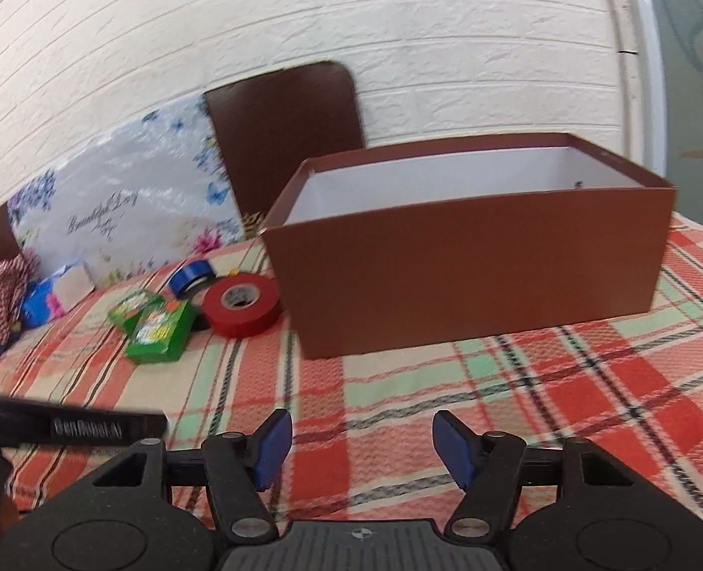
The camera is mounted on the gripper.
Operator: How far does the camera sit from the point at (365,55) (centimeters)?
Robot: 46.6
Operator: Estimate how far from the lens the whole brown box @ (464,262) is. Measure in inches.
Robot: 8.4
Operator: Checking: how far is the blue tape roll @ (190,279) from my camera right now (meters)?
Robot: 0.375
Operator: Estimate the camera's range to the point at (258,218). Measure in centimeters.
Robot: 54.2
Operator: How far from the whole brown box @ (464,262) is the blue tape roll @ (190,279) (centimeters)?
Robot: 28.7
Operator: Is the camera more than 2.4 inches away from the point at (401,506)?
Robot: Yes
